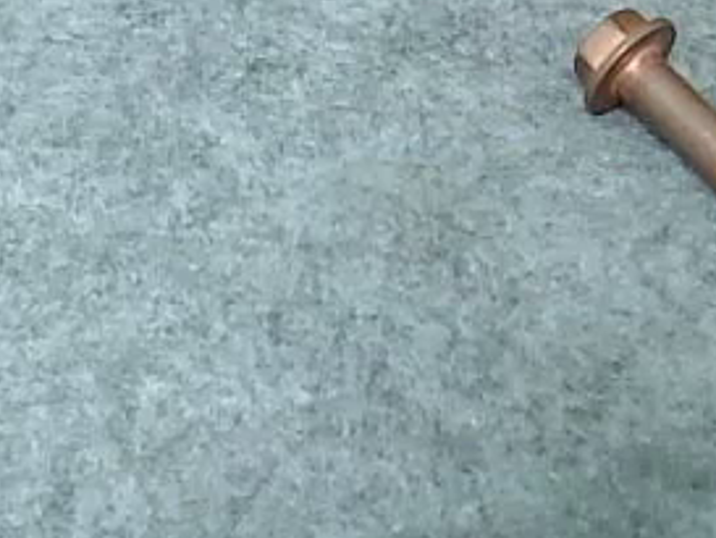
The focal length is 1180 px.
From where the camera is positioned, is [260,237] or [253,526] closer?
[253,526]

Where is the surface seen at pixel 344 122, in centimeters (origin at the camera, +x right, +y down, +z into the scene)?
(-0.3, -2.8, 23.0)

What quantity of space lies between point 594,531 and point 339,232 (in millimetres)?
70

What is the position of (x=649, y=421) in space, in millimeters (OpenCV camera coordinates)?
(48, 25, 193)

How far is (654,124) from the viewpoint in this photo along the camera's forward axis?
0.223 meters

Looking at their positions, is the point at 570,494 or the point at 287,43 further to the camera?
the point at 287,43

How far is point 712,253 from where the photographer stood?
0.703ft

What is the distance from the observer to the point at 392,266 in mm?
210

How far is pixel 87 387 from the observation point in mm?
194

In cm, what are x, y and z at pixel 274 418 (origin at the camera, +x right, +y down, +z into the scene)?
(-1.4, 2.4, 19.1)

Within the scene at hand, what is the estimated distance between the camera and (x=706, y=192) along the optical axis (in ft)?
0.729

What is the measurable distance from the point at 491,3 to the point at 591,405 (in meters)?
0.094

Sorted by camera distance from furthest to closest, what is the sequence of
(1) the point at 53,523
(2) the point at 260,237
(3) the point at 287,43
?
(3) the point at 287,43 → (2) the point at 260,237 → (1) the point at 53,523

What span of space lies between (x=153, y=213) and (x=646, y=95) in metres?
0.092

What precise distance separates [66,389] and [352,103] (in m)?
0.080

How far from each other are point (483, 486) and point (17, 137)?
0.109m

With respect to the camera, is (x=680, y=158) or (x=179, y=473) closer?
(x=179, y=473)

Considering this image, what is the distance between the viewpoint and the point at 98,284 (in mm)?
206

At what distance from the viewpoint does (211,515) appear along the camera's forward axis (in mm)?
181

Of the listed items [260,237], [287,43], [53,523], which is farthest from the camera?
[287,43]

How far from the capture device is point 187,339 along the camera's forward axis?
200 millimetres

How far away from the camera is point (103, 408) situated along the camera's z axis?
192 mm
